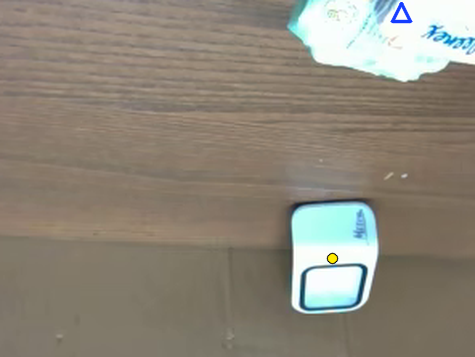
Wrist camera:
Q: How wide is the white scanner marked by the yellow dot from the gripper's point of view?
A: It measures about 9.1 centimeters.
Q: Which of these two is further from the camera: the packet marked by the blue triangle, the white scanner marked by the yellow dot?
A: The more distant is the white scanner.
